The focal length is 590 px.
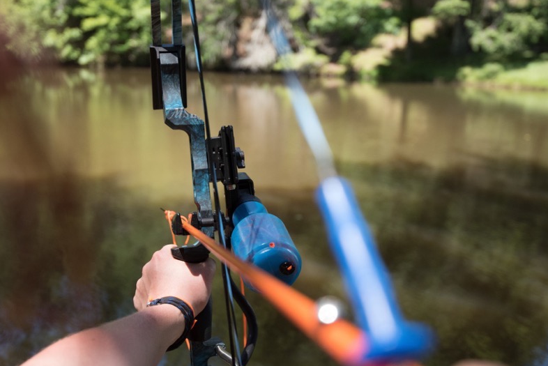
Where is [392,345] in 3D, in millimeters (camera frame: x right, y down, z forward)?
(77, 106, 385)

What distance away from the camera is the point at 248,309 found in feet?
3.84

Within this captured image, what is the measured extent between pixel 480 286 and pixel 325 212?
11.9 ft

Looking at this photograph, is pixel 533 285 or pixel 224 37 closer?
pixel 533 285

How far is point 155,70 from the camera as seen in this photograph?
1279mm

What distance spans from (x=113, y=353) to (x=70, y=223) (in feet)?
13.9

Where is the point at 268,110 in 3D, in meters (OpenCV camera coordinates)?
(-0.11, -1.35, 10.92)

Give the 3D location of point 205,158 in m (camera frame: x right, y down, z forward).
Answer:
(-0.15, -0.05, 1.26)

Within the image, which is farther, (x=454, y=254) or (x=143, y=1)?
(x=143, y=1)

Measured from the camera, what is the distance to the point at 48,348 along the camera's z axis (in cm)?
79

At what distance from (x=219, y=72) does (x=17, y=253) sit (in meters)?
14.5

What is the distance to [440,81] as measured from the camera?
1655cm

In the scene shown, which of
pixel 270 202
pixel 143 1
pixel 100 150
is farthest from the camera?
pixel 143 1

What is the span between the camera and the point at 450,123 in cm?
1026

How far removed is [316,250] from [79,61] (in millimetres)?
2279

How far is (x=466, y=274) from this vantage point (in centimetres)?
411

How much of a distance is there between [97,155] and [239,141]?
1.84 meters

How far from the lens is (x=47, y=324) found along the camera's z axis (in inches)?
128

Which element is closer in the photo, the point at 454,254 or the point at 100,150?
the point at 454,254

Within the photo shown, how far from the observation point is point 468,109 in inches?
471

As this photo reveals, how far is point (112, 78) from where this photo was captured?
51.7ft

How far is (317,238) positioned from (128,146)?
380 cm

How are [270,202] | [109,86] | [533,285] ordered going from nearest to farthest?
[533,285] → [270,202] → [109,86]
